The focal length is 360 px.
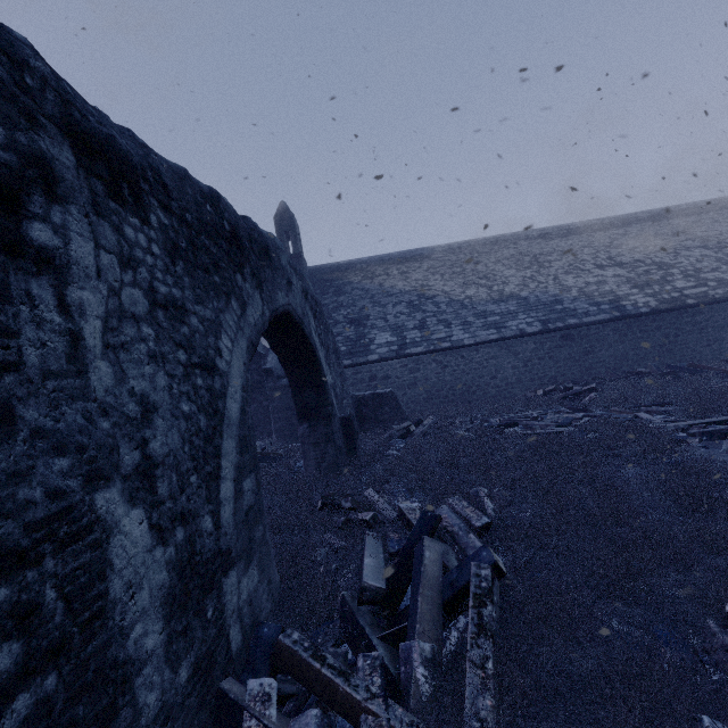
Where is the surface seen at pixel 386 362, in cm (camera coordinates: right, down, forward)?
(93, -7, 1529)

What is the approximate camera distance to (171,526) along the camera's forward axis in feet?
7.14

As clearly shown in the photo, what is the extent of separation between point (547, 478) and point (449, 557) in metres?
2.63

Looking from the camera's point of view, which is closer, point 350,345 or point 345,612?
point 345,612

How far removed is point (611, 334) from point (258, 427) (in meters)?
15.4

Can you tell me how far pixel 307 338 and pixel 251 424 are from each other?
3.54m

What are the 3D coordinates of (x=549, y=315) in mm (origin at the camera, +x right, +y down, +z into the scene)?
(8067, -2097, 15789)

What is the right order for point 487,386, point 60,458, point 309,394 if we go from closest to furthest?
point 60,458 < point 309,394 < point 487,386

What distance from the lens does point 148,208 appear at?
8.29 ft

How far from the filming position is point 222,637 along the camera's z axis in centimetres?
252

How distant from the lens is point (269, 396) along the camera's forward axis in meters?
14.8

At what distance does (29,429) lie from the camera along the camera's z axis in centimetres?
144

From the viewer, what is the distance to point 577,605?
9.62 feet

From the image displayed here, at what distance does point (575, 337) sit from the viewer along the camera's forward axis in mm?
15359

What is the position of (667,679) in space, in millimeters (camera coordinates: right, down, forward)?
(1796, 1870, 2156)

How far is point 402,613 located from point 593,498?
9.66 feet

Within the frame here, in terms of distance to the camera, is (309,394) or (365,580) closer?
(365,580)

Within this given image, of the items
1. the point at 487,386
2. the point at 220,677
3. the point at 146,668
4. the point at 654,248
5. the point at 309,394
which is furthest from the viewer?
the point at 654,248

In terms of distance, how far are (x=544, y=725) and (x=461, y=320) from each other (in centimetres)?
1513

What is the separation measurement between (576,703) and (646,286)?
19.2 meters

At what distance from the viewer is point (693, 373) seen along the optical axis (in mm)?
12805

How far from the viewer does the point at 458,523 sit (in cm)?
425

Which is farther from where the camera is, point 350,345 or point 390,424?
point 350,345
